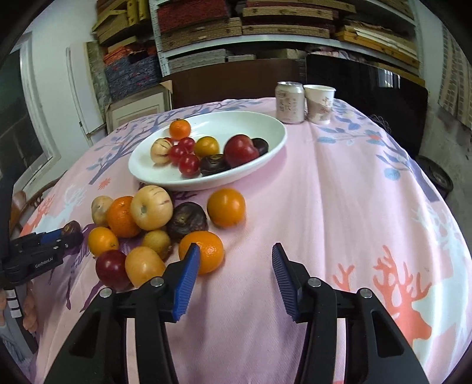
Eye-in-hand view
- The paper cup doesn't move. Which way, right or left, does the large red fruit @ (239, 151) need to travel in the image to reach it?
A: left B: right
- B
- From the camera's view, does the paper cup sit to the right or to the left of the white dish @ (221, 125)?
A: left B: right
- B
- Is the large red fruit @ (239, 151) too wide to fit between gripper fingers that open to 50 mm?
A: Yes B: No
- B
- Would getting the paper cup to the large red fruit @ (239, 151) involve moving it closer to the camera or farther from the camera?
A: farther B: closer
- B
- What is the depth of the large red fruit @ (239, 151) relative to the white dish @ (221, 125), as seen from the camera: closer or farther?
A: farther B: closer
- B
